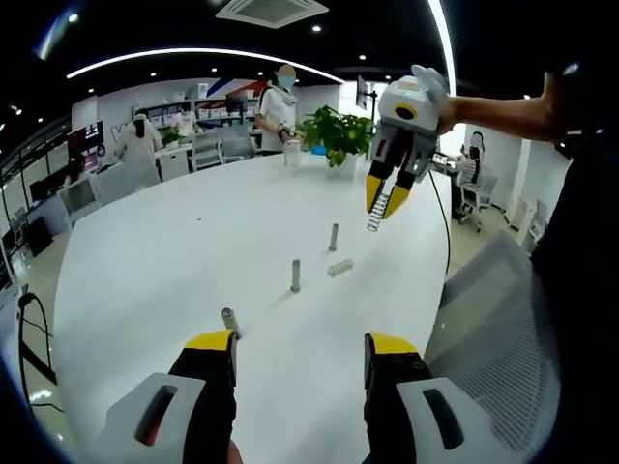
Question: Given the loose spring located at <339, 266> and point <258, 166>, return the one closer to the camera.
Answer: I'd say the loose spring located at <339, 266>.

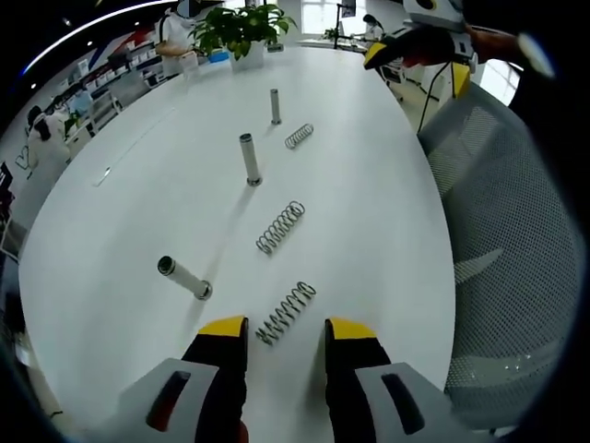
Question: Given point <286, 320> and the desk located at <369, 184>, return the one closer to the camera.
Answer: I'd say point <286, 320>.

